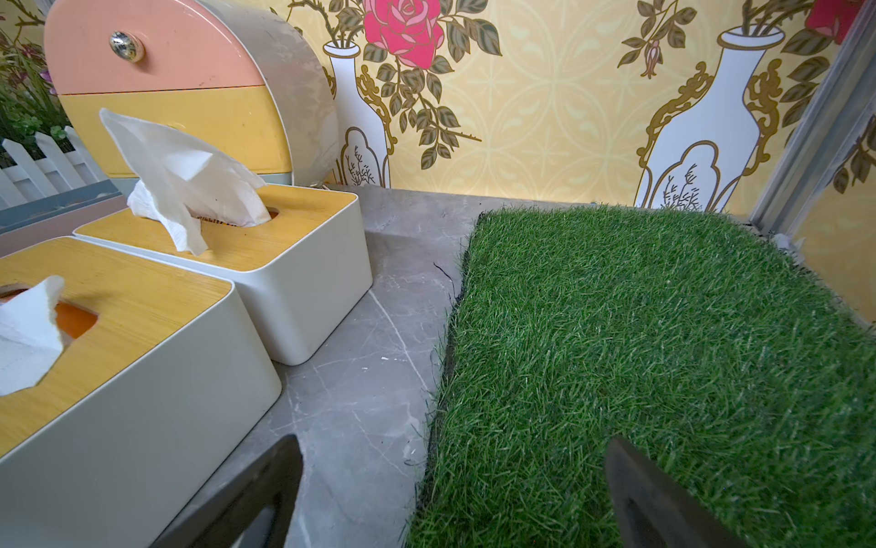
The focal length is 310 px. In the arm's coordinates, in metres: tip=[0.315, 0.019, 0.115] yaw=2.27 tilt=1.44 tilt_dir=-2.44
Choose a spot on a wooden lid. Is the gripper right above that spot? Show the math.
Wooden lid: pixel (144, 297)
Going straight down, the gripper lands: below the picture
Offset right in the picture: about -0.189 m
Offset up in the picture: about 0.097 m
Picture right, in the arm's axes = (cos(yaw), sin(yaw)) = (cos(2.27), sin(2.27)) = (-0.644, 0.765)
Picture up, in the arm's axes = (-sin(yaw), cos(yaw)) = (-0.765, -0.644)
Move = offset right * picture right + offset up * picture up = -0.189 * (-0.644, 0.765) + 0.097 * (-0.765, -0.644) = (0.048, -0.207) m
New position = tip + move = (0.315, 0.019) + (0.048, -0.207) = (0.363, -0.188) m
Distance to move = sqrt(0.048^2 + (-0.207)^2) = 0.212 m
Lined up (within 0.02 m)? 0.212 >= 0.02, so no
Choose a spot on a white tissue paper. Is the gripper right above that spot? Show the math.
White tissue paper: pixel (196, 181)
Going straight down, the gripper lands: below the picture
Offset right in the picture: about -0.177 m
Offset up in the picture: about 0.159 m
Picture right, in the arm's axes = (cos(yaw), sin(yaw)) = (cos(2.27), sin(2.27)) = (-0.644, 0.765)
Picture up, in the arm's axes = (-sin(yaw), cos(yaw)) = (-0.765, -0.644)
Move = offset right * picture right + offset up * picture up = -0.177 * (-0.644, 0.765) + 0.159 * (-0.765, -0.644) = (-0.008, -0.238) m
New position = tip + move = (0.315, 0.019) + (-0.008, -0.238) = (0.307, -0.219) m
Distance to move = sqrt((-0.008)^2 + (-0.238)^2) = 0.238 m
Lined up (within 0.02 m)? 0.238 >= 0.02, so no
